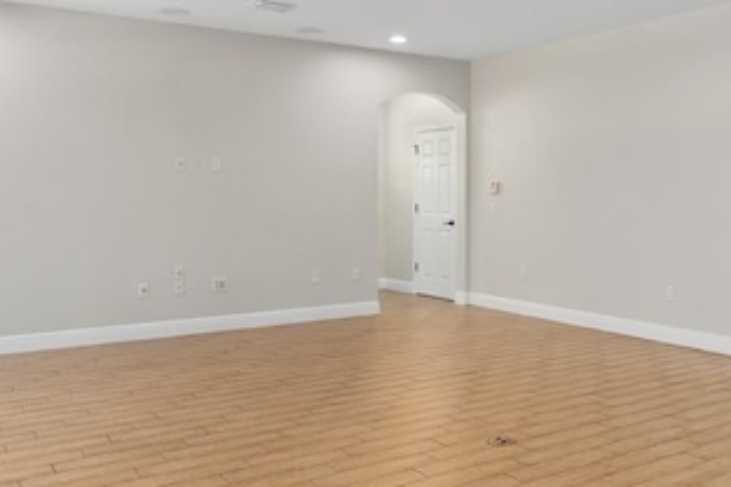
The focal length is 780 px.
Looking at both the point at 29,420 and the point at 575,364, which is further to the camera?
the point at 575,364

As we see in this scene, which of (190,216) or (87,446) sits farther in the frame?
(190,216)

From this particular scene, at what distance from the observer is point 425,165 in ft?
33.5

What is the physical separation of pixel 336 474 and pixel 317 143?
4921 mm

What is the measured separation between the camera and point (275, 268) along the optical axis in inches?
316

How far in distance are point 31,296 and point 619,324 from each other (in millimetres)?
5134

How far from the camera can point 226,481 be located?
148 inches

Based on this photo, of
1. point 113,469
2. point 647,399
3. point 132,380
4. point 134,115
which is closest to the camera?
point 113,469

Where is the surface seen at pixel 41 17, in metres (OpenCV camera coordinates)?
(-2.66, -1.90, 6.96)

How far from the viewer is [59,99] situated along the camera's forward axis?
23.1 ft

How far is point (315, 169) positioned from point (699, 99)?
12.7 feet

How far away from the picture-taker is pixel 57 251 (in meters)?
7.08

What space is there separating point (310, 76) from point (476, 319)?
10.0 feet

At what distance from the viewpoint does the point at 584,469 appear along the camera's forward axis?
3.65 m

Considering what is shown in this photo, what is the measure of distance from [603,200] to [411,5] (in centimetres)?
263

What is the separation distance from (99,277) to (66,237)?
0.43 metres

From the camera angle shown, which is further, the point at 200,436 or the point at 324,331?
the point at 324,331

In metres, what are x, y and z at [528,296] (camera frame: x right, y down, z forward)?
(1.78, 0.57, 8.36)

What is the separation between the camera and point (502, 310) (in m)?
8.71

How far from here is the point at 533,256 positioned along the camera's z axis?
27.1 feet

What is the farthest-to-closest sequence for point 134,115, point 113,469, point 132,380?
point 134,115 → point 132,380 → point 113,469

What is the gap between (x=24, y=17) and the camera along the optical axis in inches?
271

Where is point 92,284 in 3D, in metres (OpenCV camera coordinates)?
(-2.31, 0.34, 7.22)
